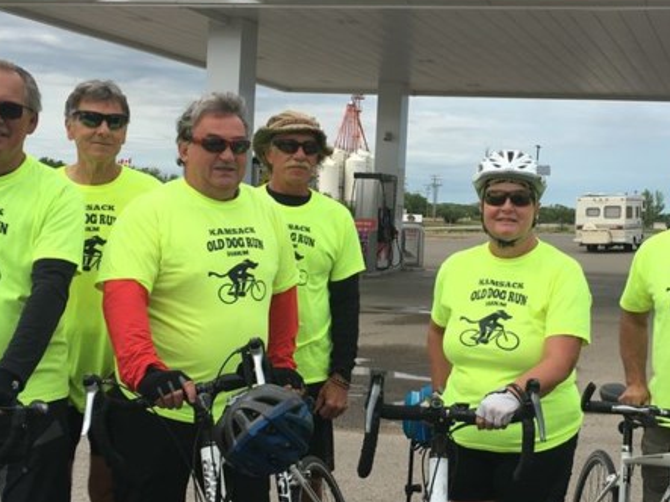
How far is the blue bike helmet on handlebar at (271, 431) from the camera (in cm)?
278.5
